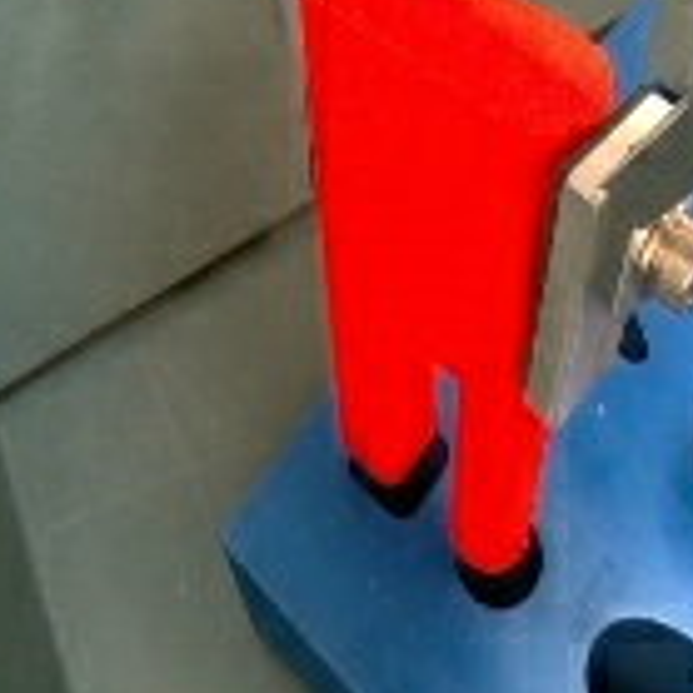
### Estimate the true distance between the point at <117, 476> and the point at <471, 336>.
about 17.1 centimeters

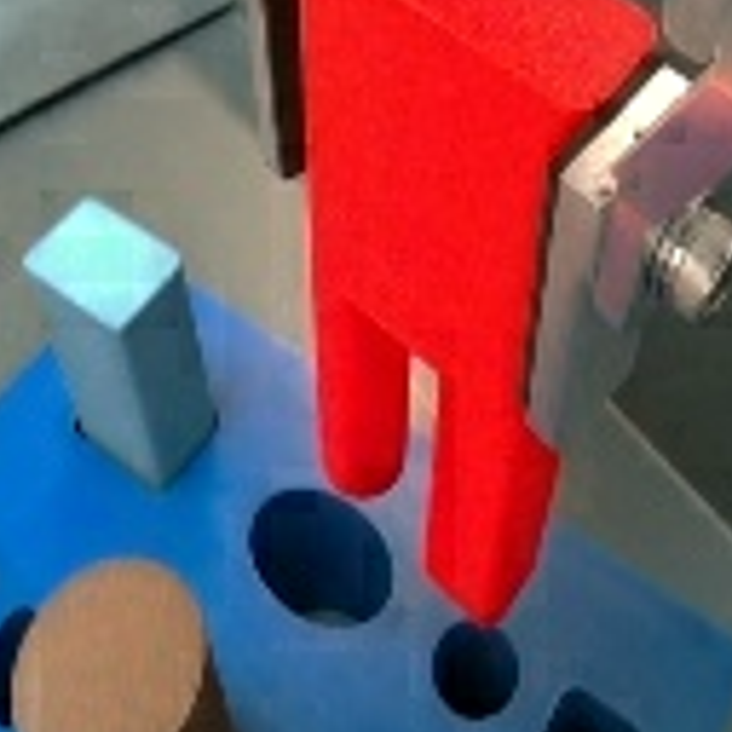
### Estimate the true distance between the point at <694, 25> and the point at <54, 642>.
about 15.2 centimeters

